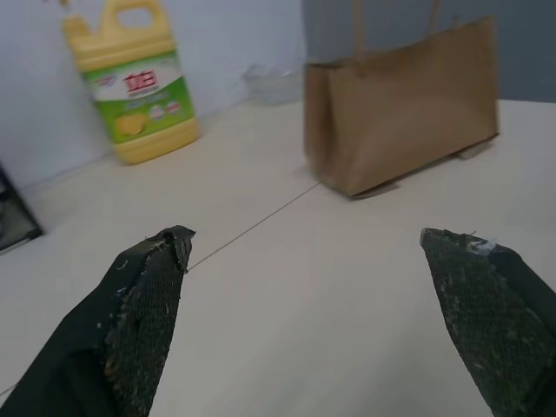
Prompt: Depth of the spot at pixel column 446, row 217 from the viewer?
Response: Roughly 30.6 centimeters

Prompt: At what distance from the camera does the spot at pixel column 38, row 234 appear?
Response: Roughly 40.3 centimeters

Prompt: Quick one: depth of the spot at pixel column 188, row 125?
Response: Roughly 57.3 centimeters

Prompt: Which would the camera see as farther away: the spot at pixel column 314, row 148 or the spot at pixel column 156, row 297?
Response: The spot at pixel column 314, row 148

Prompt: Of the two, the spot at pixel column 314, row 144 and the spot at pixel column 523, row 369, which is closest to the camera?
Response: The spot at pixel column 523, row 369

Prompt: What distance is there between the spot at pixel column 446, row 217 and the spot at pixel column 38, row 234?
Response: Roughly 44.3 centimeters

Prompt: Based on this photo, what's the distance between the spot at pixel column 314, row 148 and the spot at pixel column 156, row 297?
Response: Roughly 30.9 centimeters

